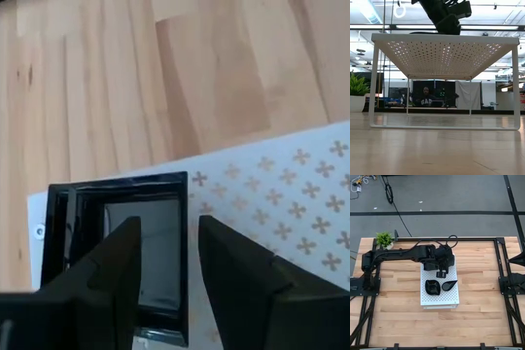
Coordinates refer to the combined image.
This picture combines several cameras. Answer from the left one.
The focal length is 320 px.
Operator: How far ahead of the fingertips, in the direction they point, is the square plate at (x=162, y=255)?
Robot: 0.018 m.
Operator: Report the horizontal and vertical correction that brings the gripper in line with the square plate at (x=162, y=255).
1: left 0.002 m and down 0.021 m
2: left 0.002 m and up 0.021 m
Robot: 1: left 0.002 m and down 0.021 m
